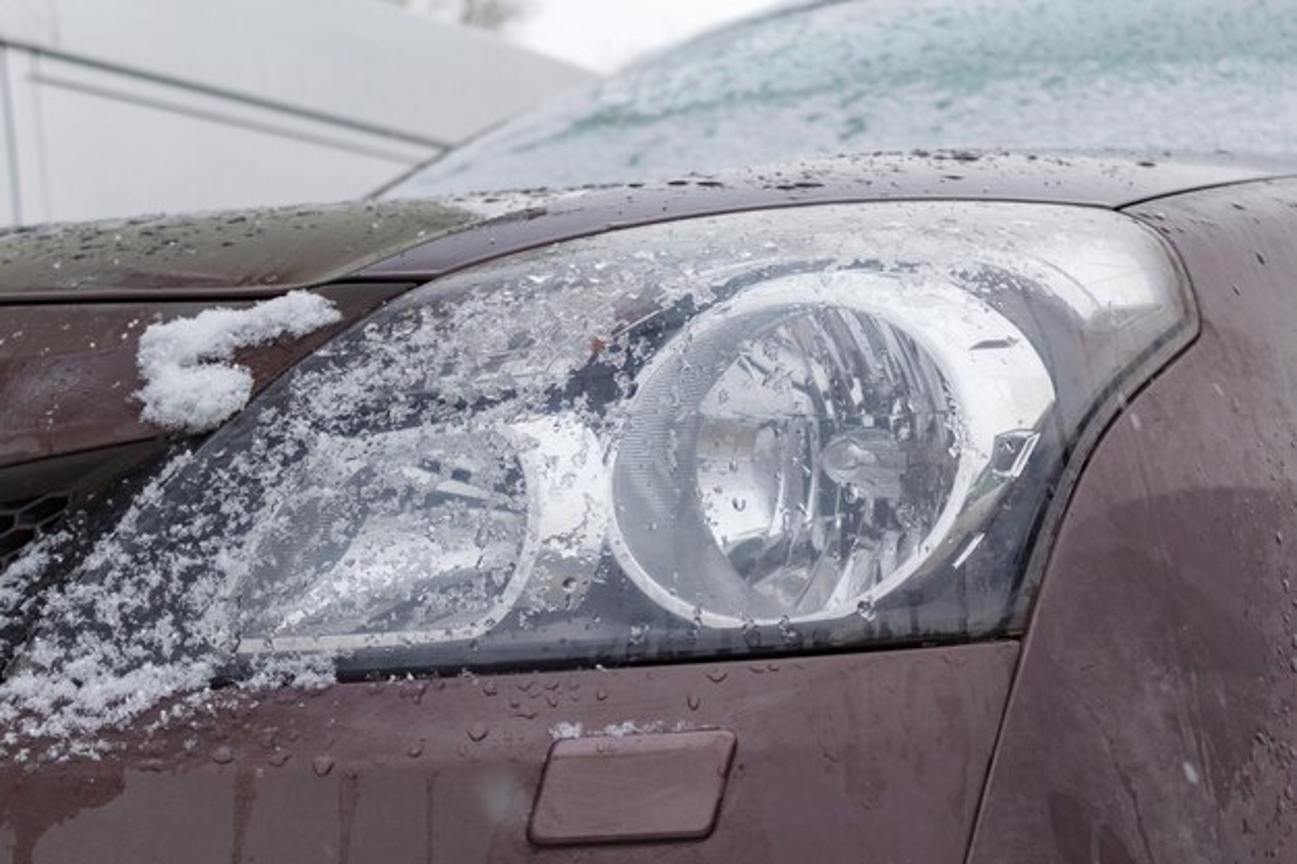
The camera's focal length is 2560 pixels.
The real-world width of the round headlight projector near (819, 446) is close to 21 cm.
Tip to tip, the snow on hood near (210, 353) measures about 10 cm.
